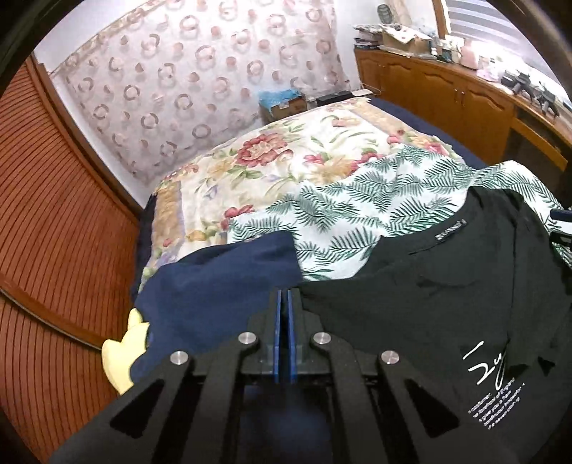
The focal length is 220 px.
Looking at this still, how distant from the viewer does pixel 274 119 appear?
1.507 metres

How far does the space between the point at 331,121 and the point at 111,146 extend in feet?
5.721

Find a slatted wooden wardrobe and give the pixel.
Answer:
(53, 232)

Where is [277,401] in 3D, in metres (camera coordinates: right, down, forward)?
(-0.005, 0.108, 0.116)

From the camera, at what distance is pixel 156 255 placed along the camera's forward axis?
68.6cm

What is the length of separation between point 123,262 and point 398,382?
0.980 metres

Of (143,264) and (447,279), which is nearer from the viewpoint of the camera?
(447,279)

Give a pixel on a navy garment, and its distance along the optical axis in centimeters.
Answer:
(214, 285), 16.2 centimeters

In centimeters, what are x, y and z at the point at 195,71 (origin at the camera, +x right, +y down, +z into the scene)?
(-67.5, -125.8, 121.7)

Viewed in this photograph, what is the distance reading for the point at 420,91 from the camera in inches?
43.18

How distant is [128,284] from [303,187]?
30.06 inches

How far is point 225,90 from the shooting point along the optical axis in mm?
1417

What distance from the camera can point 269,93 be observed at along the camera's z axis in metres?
1.540

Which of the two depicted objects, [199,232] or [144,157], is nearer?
[199,232]

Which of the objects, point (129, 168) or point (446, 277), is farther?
point (129, 168)

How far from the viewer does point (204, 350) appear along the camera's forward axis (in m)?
0.131

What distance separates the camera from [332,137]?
0.913 meters

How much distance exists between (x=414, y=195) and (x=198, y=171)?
96.7 centimetres

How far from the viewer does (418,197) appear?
0.531m
